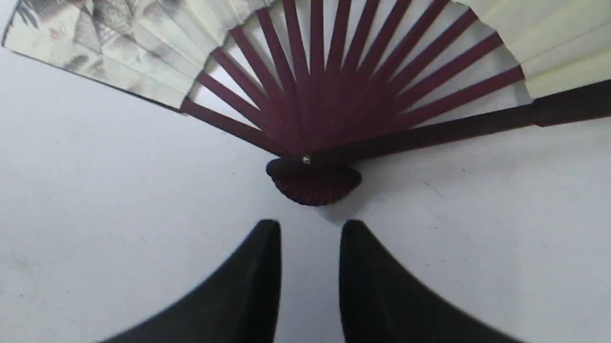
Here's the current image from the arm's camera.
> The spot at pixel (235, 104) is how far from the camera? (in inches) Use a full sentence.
From the lens, the spot at pixel (235, 104) is about 11.2 in away.
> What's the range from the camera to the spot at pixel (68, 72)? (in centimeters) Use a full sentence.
The camera sees the spot at pixel (68, 72) at a depth of 34.5 cm.
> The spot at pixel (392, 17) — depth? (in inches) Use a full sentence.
The z-distance from the camera to the spot at pixel (392, 17) is 9.6 in.
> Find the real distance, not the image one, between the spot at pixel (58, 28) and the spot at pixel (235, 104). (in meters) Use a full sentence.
The distance separating the spot at pixel (58, 28) and the spot at pixel (235, 104) is roughly 0.187 m.
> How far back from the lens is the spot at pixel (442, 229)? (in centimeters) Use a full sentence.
Relative to the camera, the spot at pixel (442, 229) sits at a depth of 22.7 cm.
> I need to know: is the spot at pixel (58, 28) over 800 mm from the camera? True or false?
false
